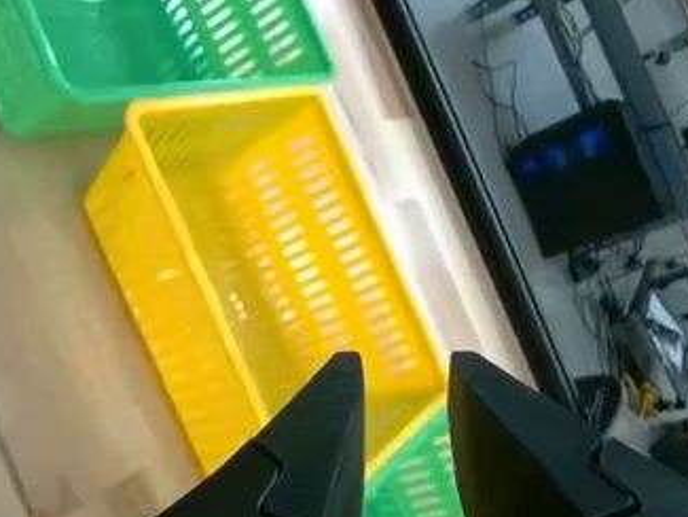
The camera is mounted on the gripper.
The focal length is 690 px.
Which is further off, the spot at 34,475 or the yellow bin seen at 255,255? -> The yellow bin seen at 255,255
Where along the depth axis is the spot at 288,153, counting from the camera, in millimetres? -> Approx. 319 millimetres
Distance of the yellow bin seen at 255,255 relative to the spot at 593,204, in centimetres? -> Approx. 248.8 centimetres
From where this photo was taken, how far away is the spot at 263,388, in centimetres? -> Approx. 30.3 centimetres
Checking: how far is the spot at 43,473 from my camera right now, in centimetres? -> Approx. 22.3 centimetres
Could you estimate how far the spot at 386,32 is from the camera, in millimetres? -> Approx. 506 millimetres
